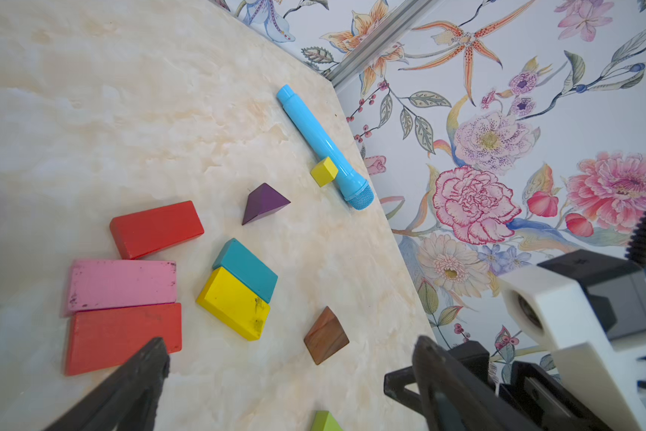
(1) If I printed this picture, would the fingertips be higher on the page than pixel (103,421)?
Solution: yes
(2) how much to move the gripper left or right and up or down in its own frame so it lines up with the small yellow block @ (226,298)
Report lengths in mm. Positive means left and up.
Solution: [+53, -66]
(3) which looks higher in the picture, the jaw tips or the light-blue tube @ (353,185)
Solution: the light-blue tube @ (353,185)
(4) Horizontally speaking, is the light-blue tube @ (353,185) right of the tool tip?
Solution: yes
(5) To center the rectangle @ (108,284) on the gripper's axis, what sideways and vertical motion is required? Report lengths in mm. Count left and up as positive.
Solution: [+113, -22]
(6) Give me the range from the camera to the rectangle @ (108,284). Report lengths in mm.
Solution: 156
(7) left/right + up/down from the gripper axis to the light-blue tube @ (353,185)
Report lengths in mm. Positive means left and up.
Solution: [-104, -71]
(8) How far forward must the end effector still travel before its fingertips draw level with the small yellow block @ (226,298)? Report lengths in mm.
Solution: 91
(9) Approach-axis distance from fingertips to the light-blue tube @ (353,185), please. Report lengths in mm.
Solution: 332
